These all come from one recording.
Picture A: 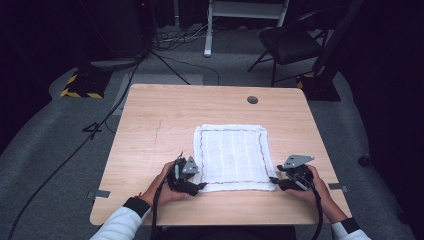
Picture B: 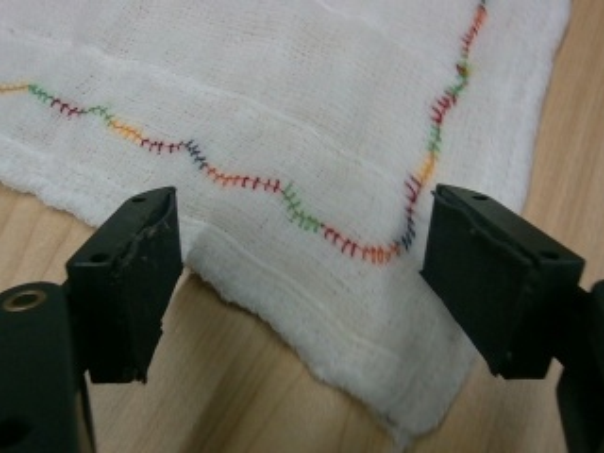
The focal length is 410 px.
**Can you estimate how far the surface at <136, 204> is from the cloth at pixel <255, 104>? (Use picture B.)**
5.8 cm

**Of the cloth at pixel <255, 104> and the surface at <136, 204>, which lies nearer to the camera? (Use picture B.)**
The surface at <136, 204>

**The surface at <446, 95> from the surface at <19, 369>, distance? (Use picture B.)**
13.0 cm

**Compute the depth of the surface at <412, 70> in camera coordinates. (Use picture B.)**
13.6 cm

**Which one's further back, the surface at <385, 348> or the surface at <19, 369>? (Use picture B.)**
The surface at <385, 348>

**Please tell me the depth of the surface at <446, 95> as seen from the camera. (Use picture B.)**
13.2 cm

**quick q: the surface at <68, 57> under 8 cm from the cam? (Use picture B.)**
No

